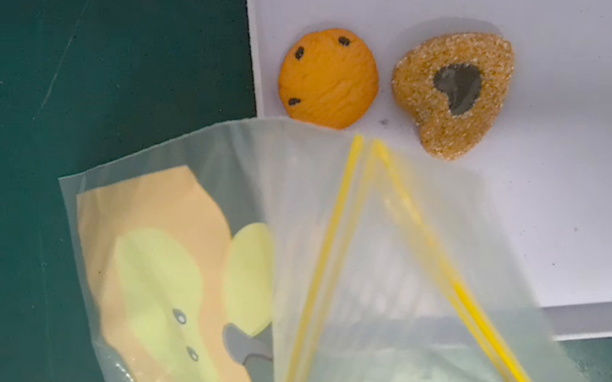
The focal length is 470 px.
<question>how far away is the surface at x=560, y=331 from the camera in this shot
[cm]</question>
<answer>23.1</answer>
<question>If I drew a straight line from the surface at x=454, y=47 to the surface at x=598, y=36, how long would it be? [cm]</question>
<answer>6.5</answer>
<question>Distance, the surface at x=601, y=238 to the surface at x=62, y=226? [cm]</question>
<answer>25.4</answer>
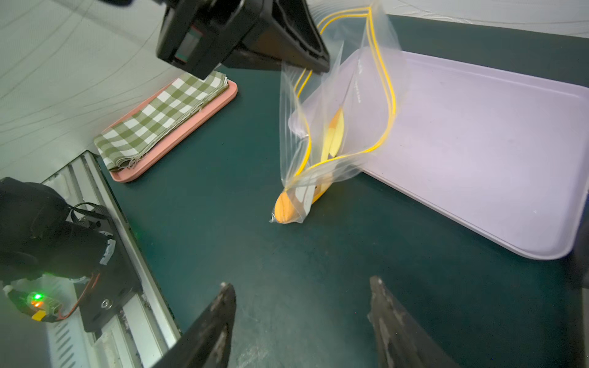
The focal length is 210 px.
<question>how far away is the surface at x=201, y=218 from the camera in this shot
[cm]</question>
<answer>32.4</answer>
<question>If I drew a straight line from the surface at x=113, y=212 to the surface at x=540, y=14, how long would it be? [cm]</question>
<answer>86.5</answer>
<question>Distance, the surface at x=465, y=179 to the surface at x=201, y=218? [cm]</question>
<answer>37.9</answer>
